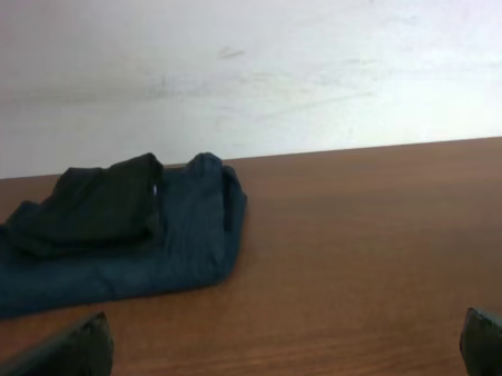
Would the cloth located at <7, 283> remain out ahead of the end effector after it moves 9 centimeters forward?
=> Yep
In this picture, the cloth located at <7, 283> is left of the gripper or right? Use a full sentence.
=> To center on the cloth located at <7, 283>, the arm must translate left.
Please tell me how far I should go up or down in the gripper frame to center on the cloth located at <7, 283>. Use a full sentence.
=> The gripper's vertical error to the cloth located at <7, 283>, expressed in its own frame, is 13.6 centimeters down.
